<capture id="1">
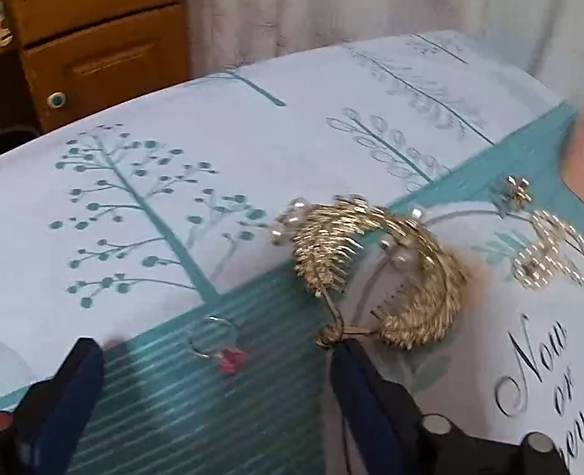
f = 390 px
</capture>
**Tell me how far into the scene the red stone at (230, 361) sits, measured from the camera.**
4.9 inches

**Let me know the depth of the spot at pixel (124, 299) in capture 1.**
5.2 inches

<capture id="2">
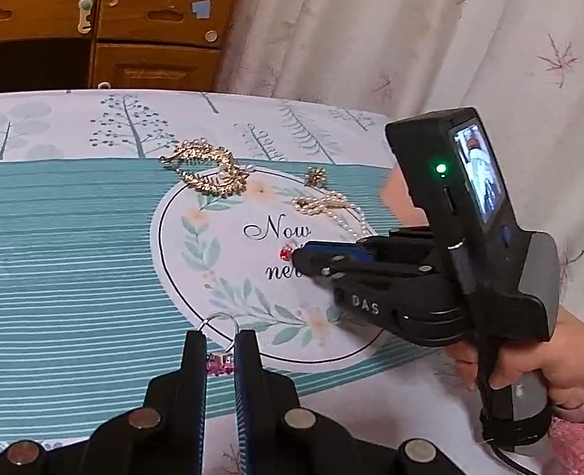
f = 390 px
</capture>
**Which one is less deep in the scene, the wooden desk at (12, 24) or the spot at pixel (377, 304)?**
the spot at pixel (377, 304)

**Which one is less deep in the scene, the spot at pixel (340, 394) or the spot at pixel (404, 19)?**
the spot at pixel (340, 394)

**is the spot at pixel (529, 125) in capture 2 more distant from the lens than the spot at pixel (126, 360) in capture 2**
yes

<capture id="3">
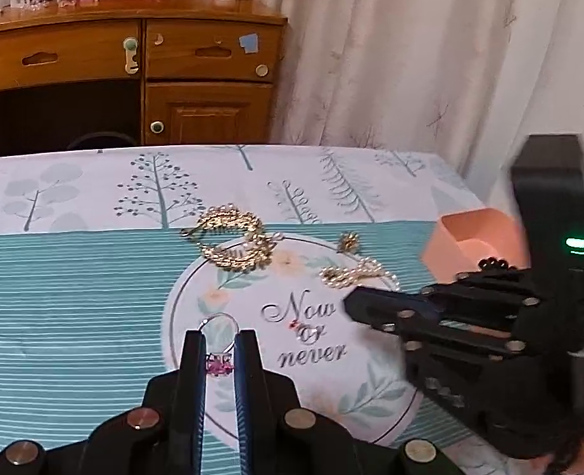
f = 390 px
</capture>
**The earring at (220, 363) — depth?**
9.8 inches

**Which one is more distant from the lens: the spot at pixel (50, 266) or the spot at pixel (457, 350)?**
the spot at pixel (50, 266)

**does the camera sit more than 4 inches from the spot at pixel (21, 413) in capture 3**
yes

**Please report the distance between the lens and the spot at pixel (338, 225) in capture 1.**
6.5 inches

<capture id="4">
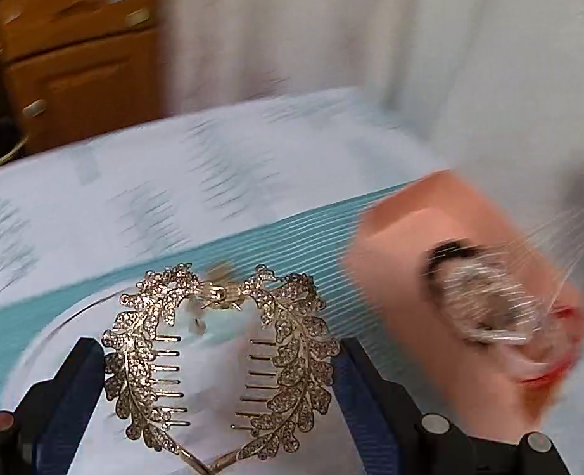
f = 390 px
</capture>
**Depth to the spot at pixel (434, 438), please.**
2.7 inches

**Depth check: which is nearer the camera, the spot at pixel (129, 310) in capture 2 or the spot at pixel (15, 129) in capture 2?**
the spot at pixel (129, 310) in capture 2

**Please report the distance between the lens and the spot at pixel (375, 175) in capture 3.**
18.9 inches

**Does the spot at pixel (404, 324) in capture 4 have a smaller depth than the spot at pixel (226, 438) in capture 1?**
no

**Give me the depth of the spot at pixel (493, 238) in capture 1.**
7.1 inches

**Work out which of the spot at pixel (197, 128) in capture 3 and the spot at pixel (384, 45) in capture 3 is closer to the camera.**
the spot at pixel (384, 45) in capture 3

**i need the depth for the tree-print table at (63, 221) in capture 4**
10.0 inches

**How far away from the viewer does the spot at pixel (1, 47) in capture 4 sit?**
21.7 inches

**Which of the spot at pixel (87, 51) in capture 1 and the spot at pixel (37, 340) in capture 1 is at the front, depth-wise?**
the spot at pixel (37, 340) in capture 1

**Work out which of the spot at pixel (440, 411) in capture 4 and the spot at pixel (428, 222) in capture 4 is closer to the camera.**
the spot at pixel (440, 411) in capture 4

